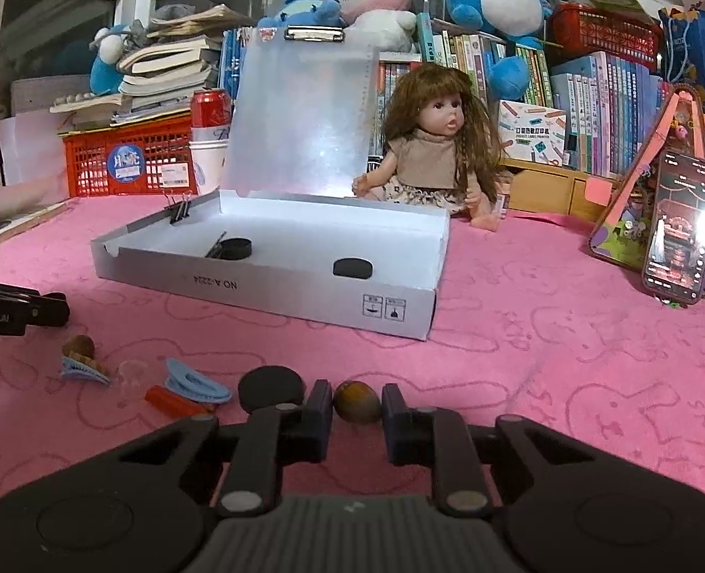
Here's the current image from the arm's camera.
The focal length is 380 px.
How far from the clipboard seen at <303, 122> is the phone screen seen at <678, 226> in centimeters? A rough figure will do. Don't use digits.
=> fifty-three centimetres
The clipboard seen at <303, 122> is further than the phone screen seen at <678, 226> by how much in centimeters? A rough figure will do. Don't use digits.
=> twenty-six centimetres
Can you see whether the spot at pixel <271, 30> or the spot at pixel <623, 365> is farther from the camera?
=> the spot at pixel <271, 30>
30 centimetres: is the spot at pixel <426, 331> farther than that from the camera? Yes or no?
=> no
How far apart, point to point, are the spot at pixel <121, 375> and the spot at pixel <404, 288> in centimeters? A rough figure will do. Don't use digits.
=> eighteen centimetres
